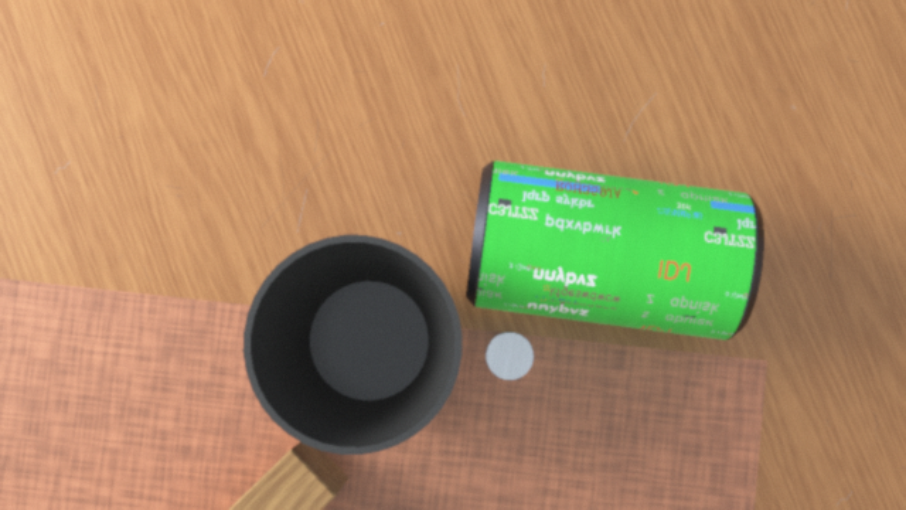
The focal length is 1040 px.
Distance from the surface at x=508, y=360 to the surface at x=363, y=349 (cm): 6.9
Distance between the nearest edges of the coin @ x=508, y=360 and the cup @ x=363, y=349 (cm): 2.4
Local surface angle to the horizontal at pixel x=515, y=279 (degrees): 37
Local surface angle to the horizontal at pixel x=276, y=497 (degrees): 0
